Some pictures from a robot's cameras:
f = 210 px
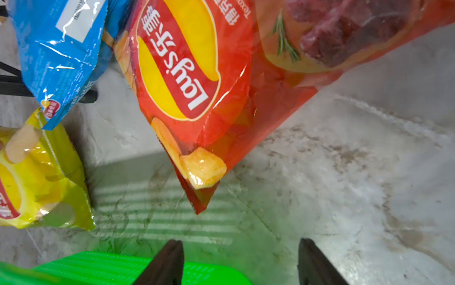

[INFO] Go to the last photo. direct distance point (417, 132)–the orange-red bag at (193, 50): 15cm.
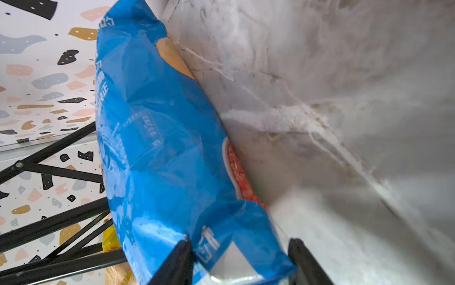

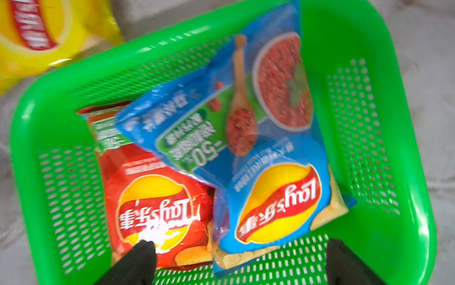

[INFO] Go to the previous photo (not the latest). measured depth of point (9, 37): 23cm.
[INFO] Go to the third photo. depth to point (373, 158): 19cm.
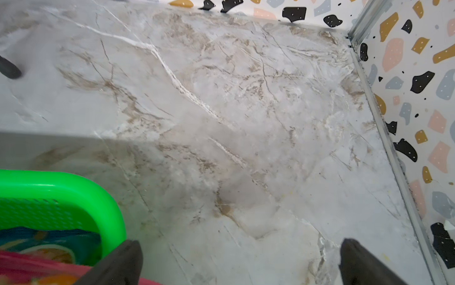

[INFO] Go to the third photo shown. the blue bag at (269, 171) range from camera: 16cm.
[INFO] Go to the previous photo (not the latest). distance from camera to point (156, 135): 16cm.
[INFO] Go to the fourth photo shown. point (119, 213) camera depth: 18cm.
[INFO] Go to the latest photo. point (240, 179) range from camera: 30cm.
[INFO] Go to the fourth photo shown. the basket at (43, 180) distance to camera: 18cm.
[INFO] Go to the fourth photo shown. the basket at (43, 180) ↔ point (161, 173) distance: 13cm.
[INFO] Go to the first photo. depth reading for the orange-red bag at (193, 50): 12cm.
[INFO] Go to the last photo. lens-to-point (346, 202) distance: 30cm.
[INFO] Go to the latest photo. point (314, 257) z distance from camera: 26cm.
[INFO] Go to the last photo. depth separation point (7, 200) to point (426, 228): 15cm.
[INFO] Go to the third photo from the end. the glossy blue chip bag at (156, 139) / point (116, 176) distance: 3cm.
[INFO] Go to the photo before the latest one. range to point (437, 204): 23cm.
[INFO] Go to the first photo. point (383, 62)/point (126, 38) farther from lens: Point (126, 38).
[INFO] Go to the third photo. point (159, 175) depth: 23cm.
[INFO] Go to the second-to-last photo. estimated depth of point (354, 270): 7cm.
